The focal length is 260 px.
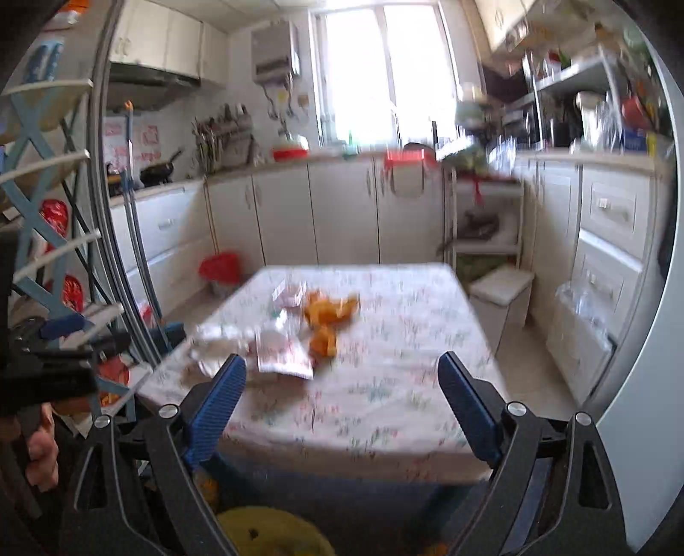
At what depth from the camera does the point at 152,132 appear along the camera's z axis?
1404 millimetres

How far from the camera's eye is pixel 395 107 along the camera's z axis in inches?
61.20

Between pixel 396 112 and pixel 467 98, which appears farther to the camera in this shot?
pixel 396 112

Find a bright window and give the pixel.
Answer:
(377, 72)

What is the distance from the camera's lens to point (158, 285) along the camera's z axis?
1.19 metres

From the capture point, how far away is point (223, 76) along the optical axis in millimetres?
1548

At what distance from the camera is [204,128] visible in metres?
1.73

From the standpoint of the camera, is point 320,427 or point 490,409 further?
point 320,427

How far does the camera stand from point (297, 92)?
161.0cm

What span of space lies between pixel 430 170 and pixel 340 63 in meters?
1.31

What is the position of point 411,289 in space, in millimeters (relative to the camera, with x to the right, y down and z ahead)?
(144, 6, 534)

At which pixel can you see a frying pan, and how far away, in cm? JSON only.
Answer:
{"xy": [160, 170], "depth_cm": 129.3}

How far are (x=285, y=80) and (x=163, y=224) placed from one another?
140.6 cm

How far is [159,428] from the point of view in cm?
5.7

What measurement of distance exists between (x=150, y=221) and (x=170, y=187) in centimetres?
25.1

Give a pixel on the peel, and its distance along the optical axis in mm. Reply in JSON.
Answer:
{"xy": [326, 318], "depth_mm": 434}

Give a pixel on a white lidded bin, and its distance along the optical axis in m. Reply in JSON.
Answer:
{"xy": [501, 295], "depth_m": 0.804}

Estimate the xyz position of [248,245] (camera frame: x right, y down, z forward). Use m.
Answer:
(-0.612, -0.272, 1.638)

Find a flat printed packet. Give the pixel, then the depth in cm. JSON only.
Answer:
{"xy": [281, 356], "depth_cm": 32.8}

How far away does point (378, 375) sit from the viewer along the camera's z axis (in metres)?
0.32

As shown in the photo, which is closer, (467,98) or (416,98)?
(467,98)

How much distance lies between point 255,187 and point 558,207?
1.57 m
